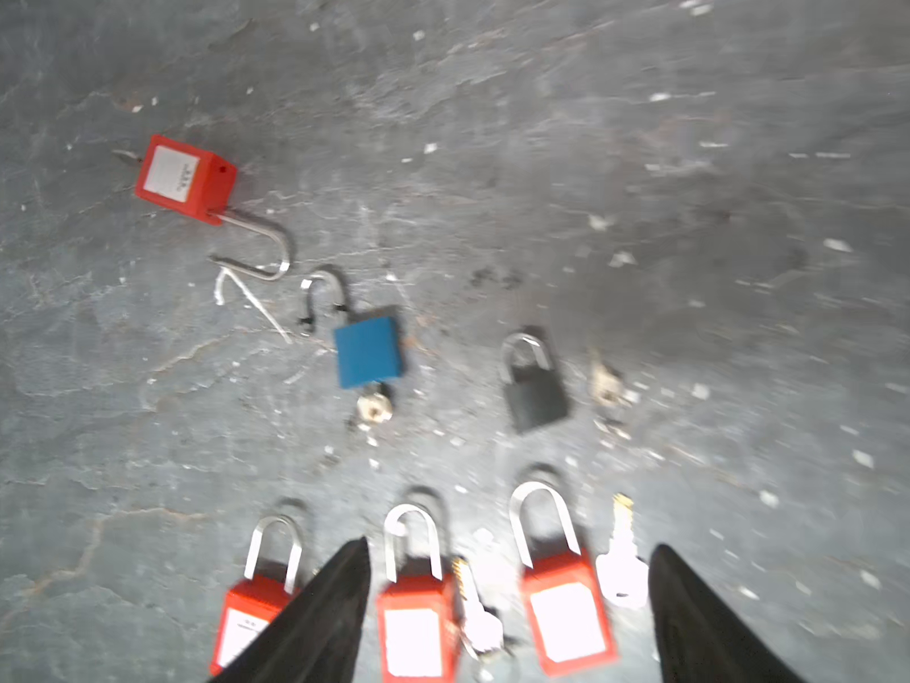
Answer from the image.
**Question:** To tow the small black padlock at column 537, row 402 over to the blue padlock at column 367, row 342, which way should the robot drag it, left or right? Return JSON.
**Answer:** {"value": "left"}

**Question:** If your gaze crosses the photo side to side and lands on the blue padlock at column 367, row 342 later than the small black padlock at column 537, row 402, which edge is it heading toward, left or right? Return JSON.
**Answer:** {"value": "left"}

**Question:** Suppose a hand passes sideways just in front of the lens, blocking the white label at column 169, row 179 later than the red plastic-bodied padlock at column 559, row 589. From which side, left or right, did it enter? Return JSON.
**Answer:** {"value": "right"}

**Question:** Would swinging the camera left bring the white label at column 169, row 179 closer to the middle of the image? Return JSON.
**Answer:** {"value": "yes"}

